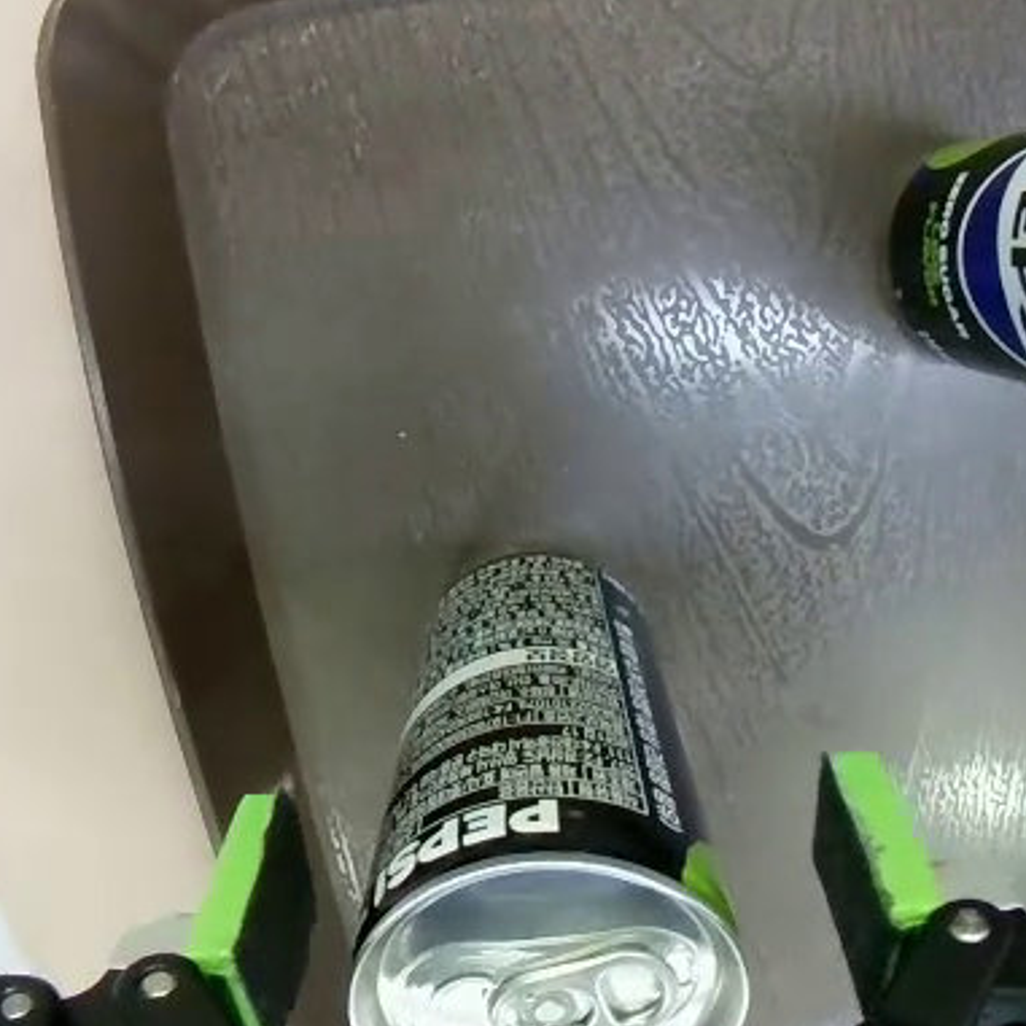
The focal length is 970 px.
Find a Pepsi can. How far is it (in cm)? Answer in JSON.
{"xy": [534, 860], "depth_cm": 11.1}
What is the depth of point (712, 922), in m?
0.111
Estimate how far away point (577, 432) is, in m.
0.211
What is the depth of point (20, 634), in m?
0.227
